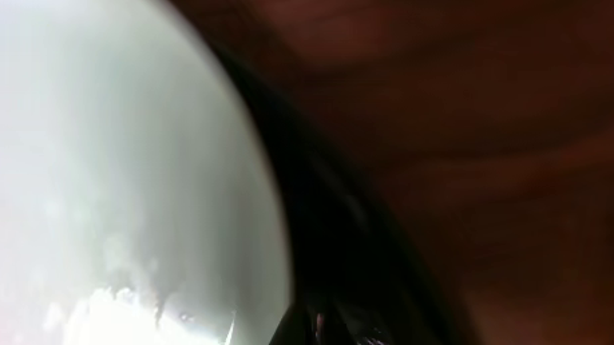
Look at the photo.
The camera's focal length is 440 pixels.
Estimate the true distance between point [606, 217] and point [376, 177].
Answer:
68 millimeters
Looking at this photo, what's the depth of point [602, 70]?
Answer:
128 millimeters
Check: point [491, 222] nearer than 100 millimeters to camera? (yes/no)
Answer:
no
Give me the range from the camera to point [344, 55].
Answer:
132 millimeters
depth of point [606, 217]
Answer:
126 millimeters
